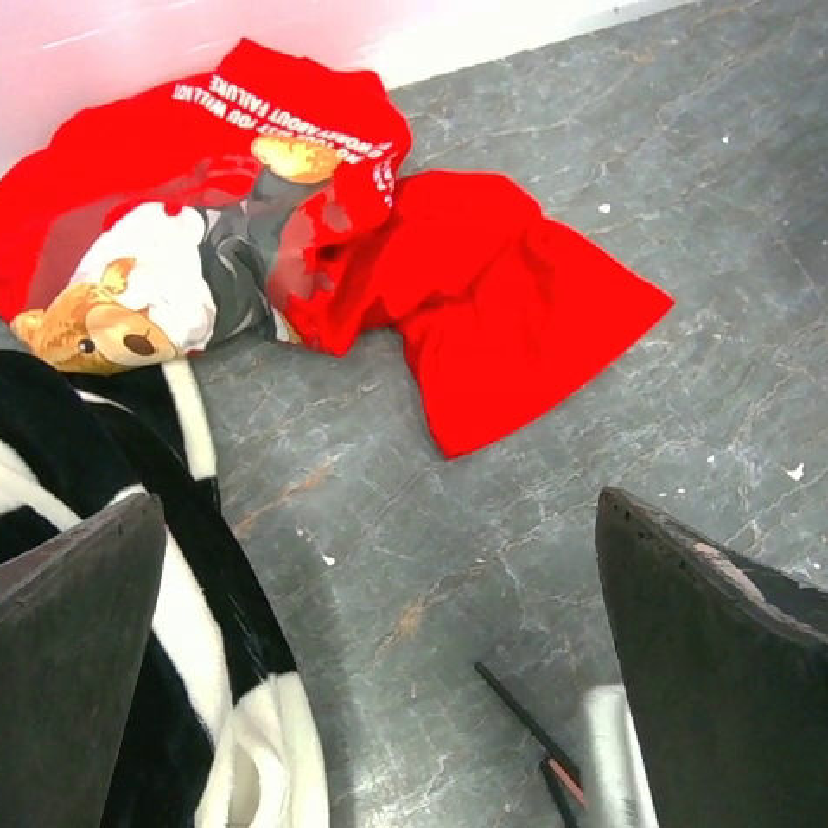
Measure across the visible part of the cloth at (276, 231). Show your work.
True span ≈ 44.3 cm
Edges: (9, 172), (660, 318)
Span in the image = √((660 − 9)² + (318 − 172)²) = 667 px
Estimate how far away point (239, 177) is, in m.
0.450
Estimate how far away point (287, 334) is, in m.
0.417
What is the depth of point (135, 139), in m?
0.493
